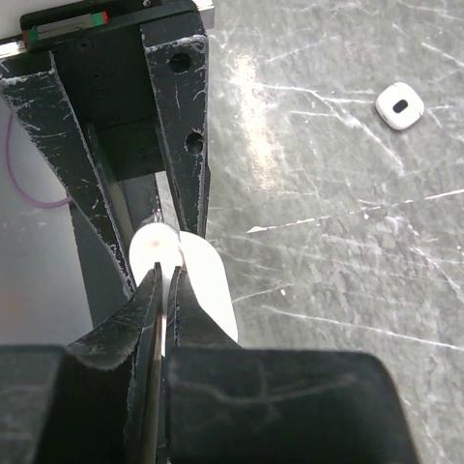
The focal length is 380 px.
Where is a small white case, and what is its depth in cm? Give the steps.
Pixel: (400, 106)
Edges: (385, 89), (414, 123)
Span in the image = √((414 − 385)² + (123 − 89)²) = 45 px
Real span ≈ 5.4 cm
Distance = focal length × real span / span in the image = 380 × 5.4 / 45 = 45.6 cm
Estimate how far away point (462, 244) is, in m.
0.475
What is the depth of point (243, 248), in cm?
49.2
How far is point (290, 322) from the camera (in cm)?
48.8
